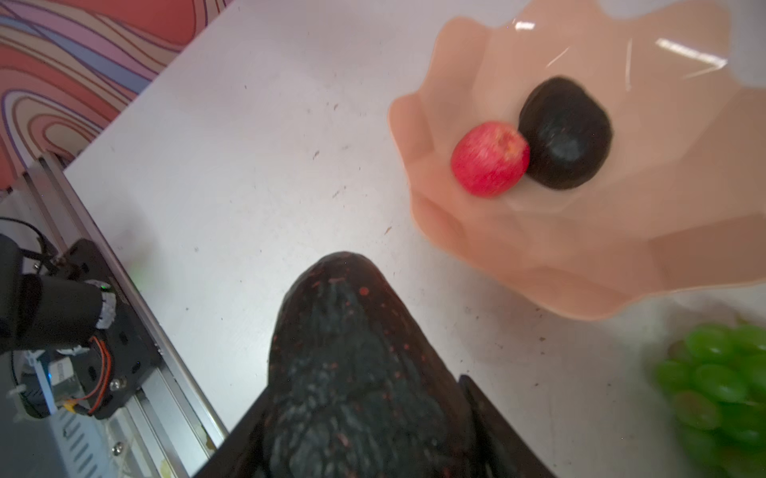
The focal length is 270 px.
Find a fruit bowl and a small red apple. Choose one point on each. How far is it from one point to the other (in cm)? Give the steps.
Fruit bowl: pixel (660, 228), depth: about 18.6 cm
Small red apple: pixel (490, 155), depth: about 20.2 cm
Difference in the image plane: about 12.3 cm
Depth difference = 20.2 - 18.6 = 1.6 cm
Distance = sqrt(difference in the image plane^2 + depth difference^2) = sqrt(12.3^2 + 1.6^2) = 12.4 cm
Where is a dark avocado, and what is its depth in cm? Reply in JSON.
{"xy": [565, 126], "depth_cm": 19.8}
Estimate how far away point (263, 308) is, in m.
0.26
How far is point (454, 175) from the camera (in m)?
0.23
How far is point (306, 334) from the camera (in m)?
0.07
